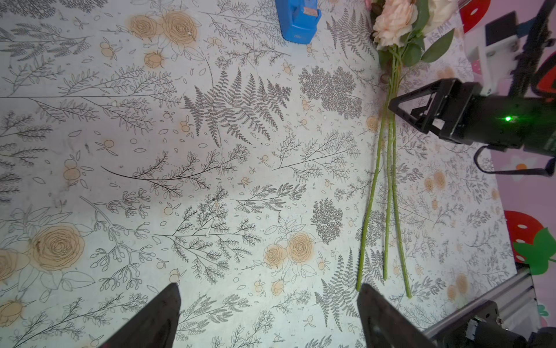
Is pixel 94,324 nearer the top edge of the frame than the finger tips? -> no
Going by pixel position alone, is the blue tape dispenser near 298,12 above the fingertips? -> yes
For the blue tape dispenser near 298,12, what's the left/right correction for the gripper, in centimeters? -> 4 centimeters to the right
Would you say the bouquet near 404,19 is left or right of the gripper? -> right
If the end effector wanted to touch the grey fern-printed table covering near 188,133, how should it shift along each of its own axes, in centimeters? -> 10 centimeters to the left, then 3 centimeters up, then 17 centimeters forward
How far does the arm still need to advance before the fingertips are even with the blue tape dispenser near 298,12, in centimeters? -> ~28 centimeters
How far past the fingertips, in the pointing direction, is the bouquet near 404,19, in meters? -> ~0.32 meters
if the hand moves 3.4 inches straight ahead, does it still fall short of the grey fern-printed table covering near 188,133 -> yes
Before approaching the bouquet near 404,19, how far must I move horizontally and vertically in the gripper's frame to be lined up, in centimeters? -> 21 centimeters to the right, then 16 centimeters up
